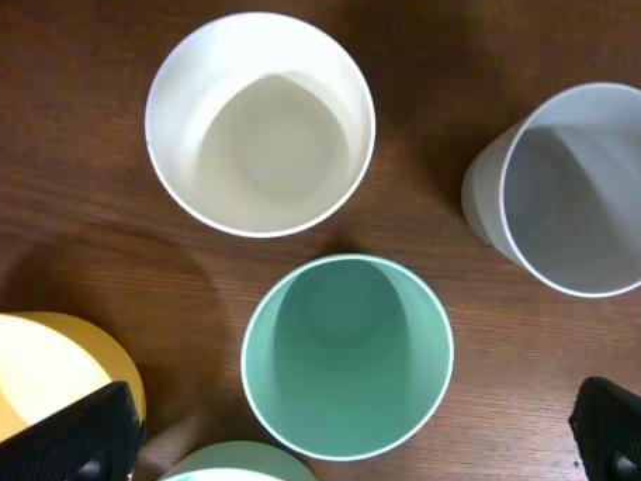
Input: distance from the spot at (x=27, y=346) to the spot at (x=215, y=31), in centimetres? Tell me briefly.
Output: Around 19.6 cm, point to point.
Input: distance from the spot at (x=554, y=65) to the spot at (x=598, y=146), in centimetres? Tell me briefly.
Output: Around 6.3 cm, point to point.
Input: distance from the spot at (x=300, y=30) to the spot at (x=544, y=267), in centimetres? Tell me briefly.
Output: Around 13.8 cm, point to point.
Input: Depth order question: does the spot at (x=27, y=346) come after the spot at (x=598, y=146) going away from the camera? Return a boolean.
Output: True
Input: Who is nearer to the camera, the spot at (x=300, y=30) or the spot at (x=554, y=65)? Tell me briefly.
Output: Looks like the spot at (x=300, y=30).
